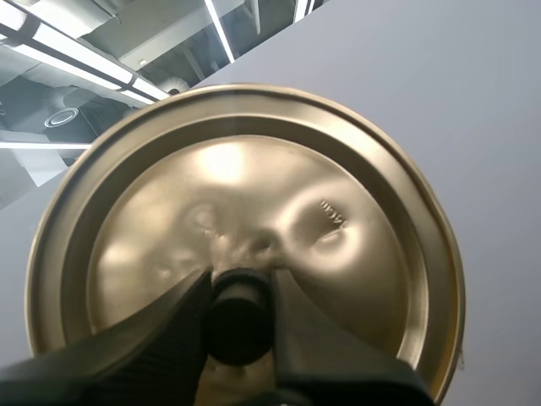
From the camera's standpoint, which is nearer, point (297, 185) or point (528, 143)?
point (297, 185)

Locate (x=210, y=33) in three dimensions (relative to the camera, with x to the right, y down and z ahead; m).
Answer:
(-0.401, -1.015, 1.975)

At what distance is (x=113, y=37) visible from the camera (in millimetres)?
1803

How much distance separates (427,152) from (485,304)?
0.198 meters

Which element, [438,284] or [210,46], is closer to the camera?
[438,284]

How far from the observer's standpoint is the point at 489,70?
374 mm

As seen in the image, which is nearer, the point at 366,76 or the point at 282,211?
the point at 282,211

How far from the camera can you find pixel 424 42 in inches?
15.12

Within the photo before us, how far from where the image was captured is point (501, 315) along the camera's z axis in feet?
1.300

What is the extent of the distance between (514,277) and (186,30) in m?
1.978

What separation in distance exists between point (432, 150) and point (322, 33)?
18.9 centimetres

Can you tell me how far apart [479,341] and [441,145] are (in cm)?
24.4

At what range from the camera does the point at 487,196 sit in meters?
0.375

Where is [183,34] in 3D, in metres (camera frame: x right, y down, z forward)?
(-0.532, -0.952, 1.861)

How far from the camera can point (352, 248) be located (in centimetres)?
14.0

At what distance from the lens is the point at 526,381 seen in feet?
1.315

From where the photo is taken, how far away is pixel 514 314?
0.396 m

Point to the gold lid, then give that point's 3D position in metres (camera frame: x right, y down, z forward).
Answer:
(254, 186), at (-0.010, -0.006, 0.142)
